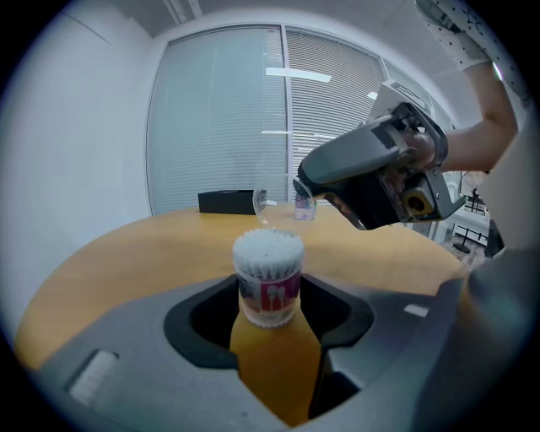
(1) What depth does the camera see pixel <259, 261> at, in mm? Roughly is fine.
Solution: 72 mm.
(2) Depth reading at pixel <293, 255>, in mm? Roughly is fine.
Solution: 77 mm.
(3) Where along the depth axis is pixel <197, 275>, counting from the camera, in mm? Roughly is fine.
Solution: 156 mm.
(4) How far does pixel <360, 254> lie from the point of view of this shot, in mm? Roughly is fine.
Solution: 198 mm.
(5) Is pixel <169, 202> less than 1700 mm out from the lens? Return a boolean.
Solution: True
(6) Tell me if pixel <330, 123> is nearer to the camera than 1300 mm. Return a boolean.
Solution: True
